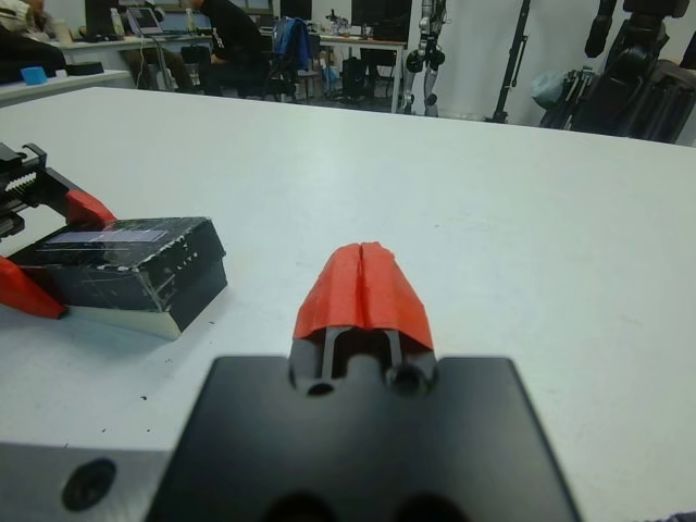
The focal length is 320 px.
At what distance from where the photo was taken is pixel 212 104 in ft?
1.953

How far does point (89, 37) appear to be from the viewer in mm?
1777

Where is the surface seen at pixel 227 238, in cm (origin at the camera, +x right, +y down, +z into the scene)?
(-9.7, -3.2, 24.1)

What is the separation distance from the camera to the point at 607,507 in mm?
108

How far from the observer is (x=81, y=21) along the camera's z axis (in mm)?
1810

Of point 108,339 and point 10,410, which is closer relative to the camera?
point 10,410

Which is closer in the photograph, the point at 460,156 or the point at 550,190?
the point at 550,190

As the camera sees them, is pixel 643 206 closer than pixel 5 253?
No

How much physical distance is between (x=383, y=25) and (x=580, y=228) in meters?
2.856

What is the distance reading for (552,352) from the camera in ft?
0.534

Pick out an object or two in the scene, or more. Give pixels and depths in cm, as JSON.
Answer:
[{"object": "box", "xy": [137, 318], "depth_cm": 16.1}, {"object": "seated person", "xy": [235, 44], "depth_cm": 195.4}]

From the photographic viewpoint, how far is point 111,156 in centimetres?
37.0

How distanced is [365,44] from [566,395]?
2759 millimetres

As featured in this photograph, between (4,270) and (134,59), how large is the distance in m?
2.946

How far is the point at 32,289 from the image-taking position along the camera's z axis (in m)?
0.163

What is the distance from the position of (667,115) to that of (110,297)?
2947 mm

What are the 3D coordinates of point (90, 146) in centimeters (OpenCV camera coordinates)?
(-33.0, -16.7, 39.5)

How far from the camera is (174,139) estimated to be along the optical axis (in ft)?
1.387
